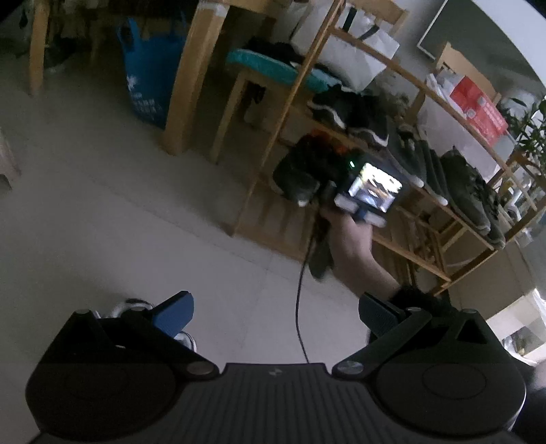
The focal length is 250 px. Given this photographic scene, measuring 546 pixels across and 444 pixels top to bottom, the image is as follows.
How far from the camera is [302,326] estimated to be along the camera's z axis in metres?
0.64

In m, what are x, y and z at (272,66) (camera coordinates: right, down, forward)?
(-0.009, -0.458, 0.600)

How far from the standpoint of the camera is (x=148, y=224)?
2.112ft

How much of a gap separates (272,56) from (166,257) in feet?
2.15

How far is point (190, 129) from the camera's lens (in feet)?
2.79

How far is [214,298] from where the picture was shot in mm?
595

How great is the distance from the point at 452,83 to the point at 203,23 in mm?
890

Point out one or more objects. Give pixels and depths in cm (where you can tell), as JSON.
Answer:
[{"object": "pale tiled floor", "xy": [102, 205], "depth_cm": 61.1}, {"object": "black cable", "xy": [299, 291]}, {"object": "wooden table leg", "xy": [195, 79], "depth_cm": 65.5}, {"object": "black shoe", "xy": [304, 167], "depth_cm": 55.9}, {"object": "blue bag", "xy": [147, 75], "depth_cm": 73.9}]

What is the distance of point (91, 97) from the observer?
0.90 meters

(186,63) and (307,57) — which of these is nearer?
(307,57)

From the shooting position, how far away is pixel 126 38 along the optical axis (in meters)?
0.60

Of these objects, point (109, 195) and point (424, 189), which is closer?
point (424, 189)

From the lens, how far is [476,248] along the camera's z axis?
0.85m

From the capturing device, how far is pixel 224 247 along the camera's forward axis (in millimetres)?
703

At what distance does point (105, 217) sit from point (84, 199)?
108 mm

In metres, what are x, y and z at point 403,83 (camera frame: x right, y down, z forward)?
(0.719, -0.838, 1.138)

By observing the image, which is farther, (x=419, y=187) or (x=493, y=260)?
(x=493, y=260)

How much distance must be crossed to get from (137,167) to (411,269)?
1.08m
